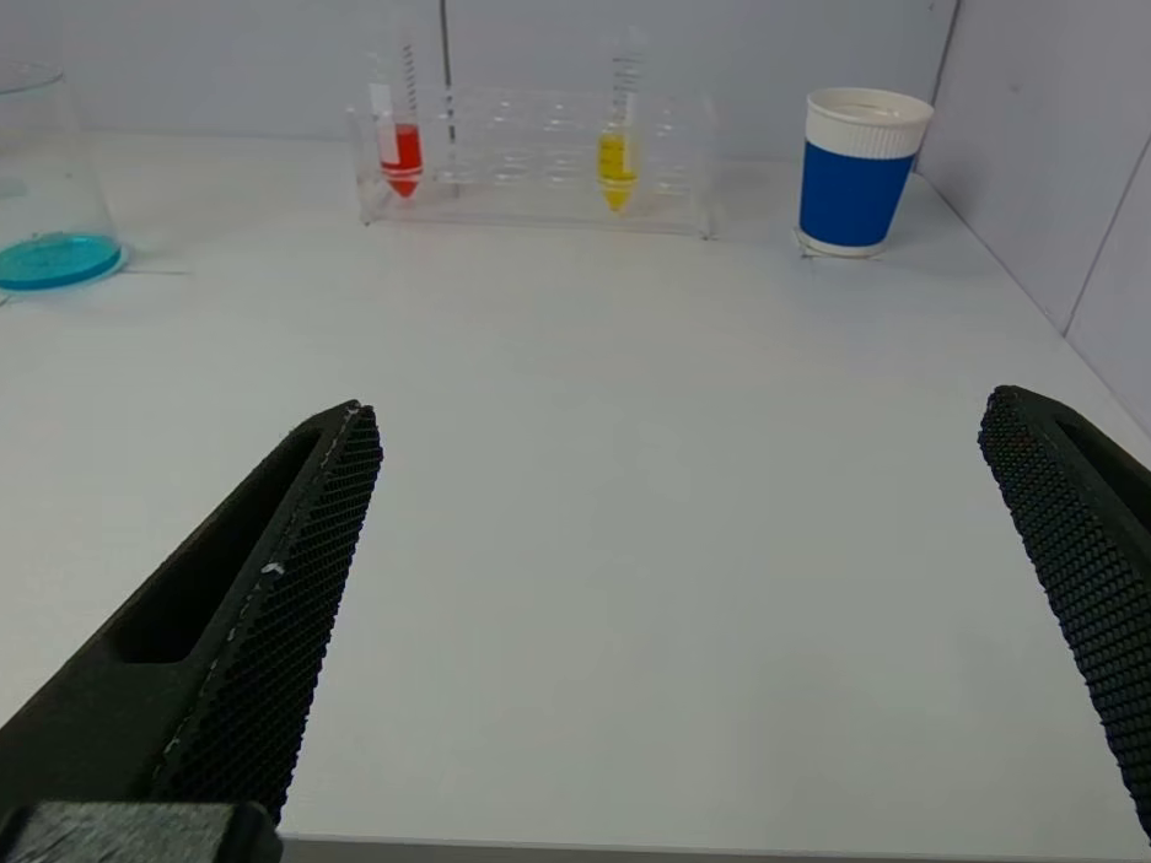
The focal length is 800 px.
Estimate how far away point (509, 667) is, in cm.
25.6
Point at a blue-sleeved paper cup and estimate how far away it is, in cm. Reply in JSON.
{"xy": [866, 124], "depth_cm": 46.6}
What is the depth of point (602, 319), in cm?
44.1
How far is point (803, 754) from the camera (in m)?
0.23
